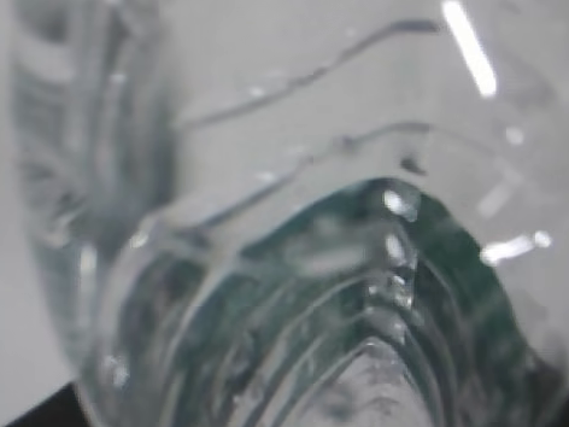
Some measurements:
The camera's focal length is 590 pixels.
Tell me if the surface at (6, 193) is beyond 60 cm from the camera.
A: No
B: Yes
A
Tell me: the surface at (11, 253) or the surface at (45, 354), which is nearer the camera?
A: the surface at (45, 354)
B: the surface at (11, 253)
B
The surface at (56, 51) vs the surface at (7, 397), which is nearer the lens?
A: the surface at (56, 51)
B: the surface at (7, 397)
A
Determine the distance from the surface at (11, 253) to the surface at (0, 335).
A: 4.8 cm
B: 7.8 cm
A
distance camera the surface at (553, 1)
A: 33.1 cm
B: 7.2 cm
C: 15.4 cm
D: 3.3 cm
A
